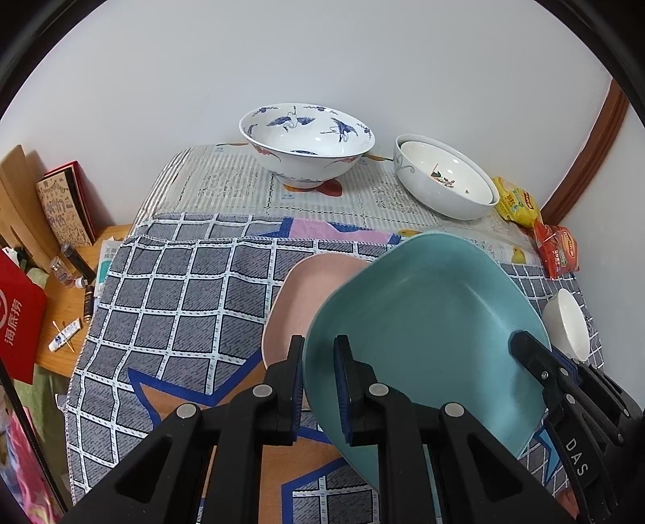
Prompt: Judging from the image, how far is the teal plate at (x=427, y=323) from the spot at (x=302, y=187), in mm? Digits only.
Response: 262

Prompt: Which is at less depth: the teal plate at (x=427, y=323) or the pink plate at (x=311, y=290)?
Response: teal plate

Prompt: Camera distance of the checked cloth at (x=182, y=290), in mm? Digits only.
Response: 210

Prompt: In this picture, how far from the camera is the spot at (x=186, y=367), in mm? Digits only.
Response: 165

Prompt: What is the depth value of the spot at (x=248, y=422), in mm? Digits only.
Response: 62

Prompt: how far away is the spot at (x=377, y=360) from the camera in this shot
In mm, please. Digits only.
Response: 127

Prompt: Work out how much farther the spot at (x=302, y=187) lies from the camera than the spot at (x=284, y=163) does. In mm, please. Digits only.
Response: 75

